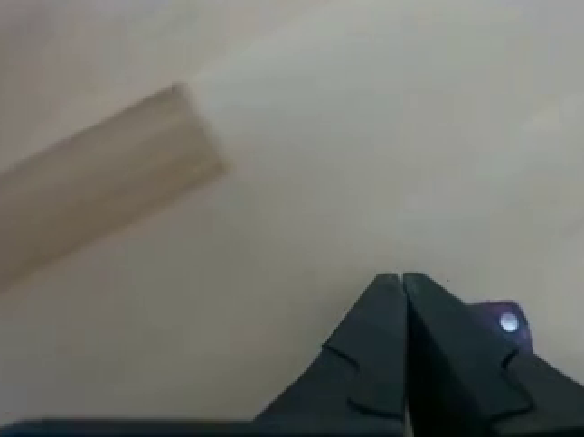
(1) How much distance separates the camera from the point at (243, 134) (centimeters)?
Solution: 11.9 centimeters
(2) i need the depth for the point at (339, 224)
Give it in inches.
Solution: 4.5 inches
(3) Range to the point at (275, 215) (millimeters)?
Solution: 115 millimeters
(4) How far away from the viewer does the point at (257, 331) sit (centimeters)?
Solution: 11.1 centimeters
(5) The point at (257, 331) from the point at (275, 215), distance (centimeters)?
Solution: 2.2 centimeters
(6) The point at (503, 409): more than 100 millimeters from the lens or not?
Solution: no
